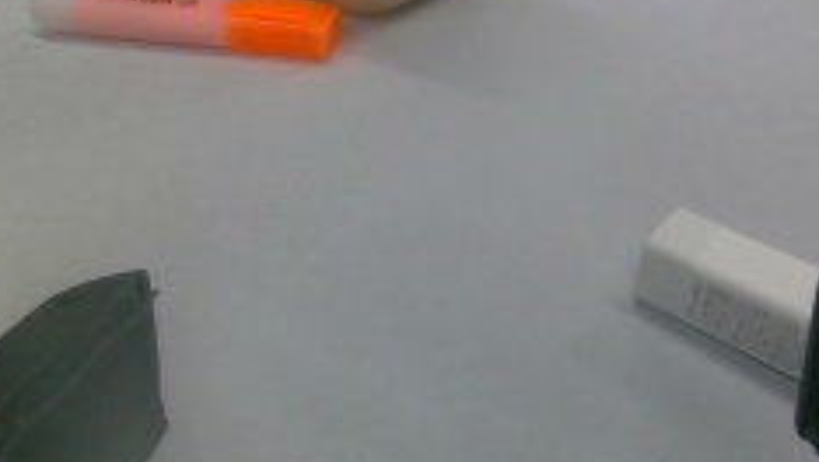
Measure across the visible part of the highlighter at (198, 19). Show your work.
True span ≈ 12.1 cm
Edges: (33, 4), (340, 32)
Span in pixels = √((340 − 33)² + (32 − 4)²) = 308 px
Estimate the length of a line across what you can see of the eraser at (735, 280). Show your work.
True span ≈ 2.5 cm
Edges: (711, 335), (754, 239)
Span in pixels = √((754 − 711)² + (335 − 239)²) = 105 px
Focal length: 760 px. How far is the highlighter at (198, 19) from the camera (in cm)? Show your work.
Distance from the camera = focal length × true span ÷ span in pixels = 760 × 12.1 ÷ 308 = 29.9 cm
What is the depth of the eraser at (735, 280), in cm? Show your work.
Distance from the camera = focal length × true span ÷ span in pixels = 760 × 2.5 ÷ 105 = 18.1 cm
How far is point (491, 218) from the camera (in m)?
0.218
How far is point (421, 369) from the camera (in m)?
0.179
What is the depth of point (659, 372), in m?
0.178
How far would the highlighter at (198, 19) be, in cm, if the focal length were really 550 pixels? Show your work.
Distance from the camera = focal length × true span ÷ span in pixels = 550 × 12.1 ÷ 308 = 21.6 cm
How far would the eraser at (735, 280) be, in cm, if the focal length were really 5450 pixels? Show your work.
Distance from the camera = focal length × true span ÷ span in pixels = 5450 × 2.5 ÷ 105 = 129.8 cm
